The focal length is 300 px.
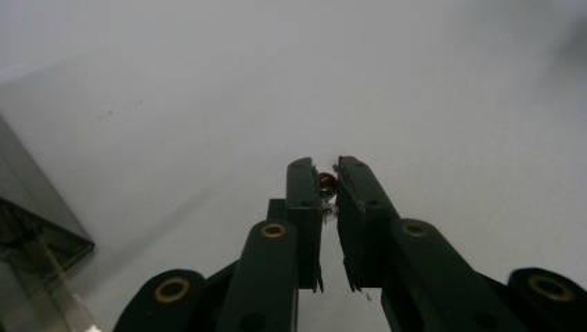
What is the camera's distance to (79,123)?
17.5cm

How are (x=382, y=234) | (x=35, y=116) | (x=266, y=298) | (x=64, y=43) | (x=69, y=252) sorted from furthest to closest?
(x=64, y=43), (x=35, y=116), (x=69, y=252), (x=382, y=234), (x=266, y=298)

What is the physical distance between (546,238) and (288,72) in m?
0.178

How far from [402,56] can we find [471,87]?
0.175 ft

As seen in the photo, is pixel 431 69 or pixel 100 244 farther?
pixel 431 69

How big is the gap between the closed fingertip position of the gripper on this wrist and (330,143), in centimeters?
7.0

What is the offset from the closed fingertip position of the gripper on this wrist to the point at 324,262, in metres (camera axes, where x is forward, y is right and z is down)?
(0.031, 0.005, 0.039)

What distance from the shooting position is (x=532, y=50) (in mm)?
236

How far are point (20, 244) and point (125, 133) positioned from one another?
0.270 feet

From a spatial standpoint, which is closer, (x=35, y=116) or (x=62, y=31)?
(x=35, y=116)

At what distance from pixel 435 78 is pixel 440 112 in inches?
1.25

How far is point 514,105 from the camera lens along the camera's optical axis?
20.4 cm

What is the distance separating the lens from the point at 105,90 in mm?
188

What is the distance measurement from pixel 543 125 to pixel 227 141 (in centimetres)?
20.6

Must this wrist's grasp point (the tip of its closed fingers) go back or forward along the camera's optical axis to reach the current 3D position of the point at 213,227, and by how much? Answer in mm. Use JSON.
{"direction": "forward", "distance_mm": 36}

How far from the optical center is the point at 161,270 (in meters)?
0.138

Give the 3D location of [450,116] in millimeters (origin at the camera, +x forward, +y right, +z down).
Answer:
(196, 103, -32)

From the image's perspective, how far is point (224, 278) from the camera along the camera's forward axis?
0.068 meters

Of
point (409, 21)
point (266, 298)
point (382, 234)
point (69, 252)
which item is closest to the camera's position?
point (266, 298)

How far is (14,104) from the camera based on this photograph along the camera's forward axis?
0.179 metres

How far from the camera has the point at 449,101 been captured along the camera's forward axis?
20.2 cm

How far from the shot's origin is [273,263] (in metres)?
0.062

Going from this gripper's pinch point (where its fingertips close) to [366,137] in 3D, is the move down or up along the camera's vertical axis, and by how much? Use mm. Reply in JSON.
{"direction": "up", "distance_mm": 25}

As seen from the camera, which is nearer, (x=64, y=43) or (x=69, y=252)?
(x=69, y=252)

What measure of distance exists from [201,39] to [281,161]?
11.7cm

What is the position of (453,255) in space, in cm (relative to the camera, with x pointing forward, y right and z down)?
(6.2, 3.3, 1.8)

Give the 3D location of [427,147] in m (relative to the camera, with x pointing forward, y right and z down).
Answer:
(0.183, 0.081, -0.012)
